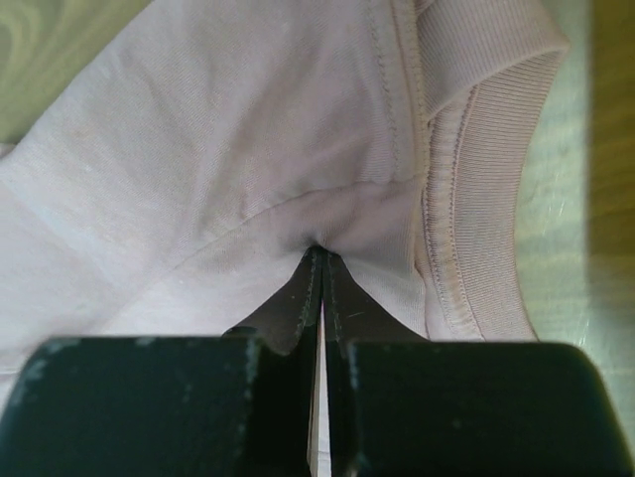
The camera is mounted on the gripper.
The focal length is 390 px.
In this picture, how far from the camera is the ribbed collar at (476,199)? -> Close to 13.6 centimetres.
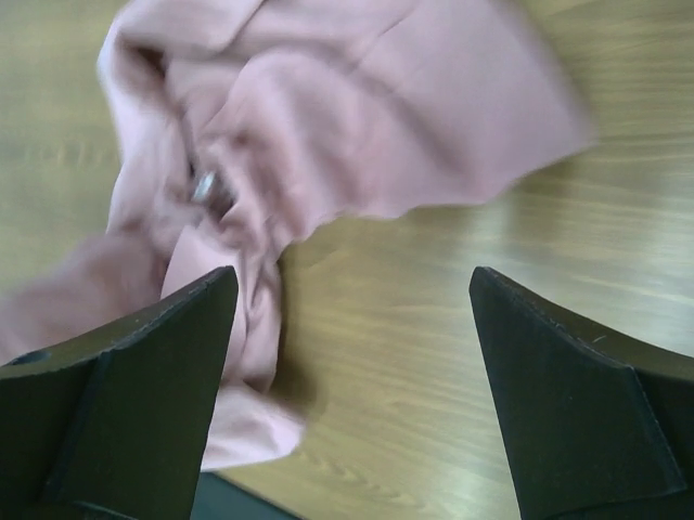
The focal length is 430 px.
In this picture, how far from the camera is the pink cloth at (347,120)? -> Close to 26.7 centimetres.
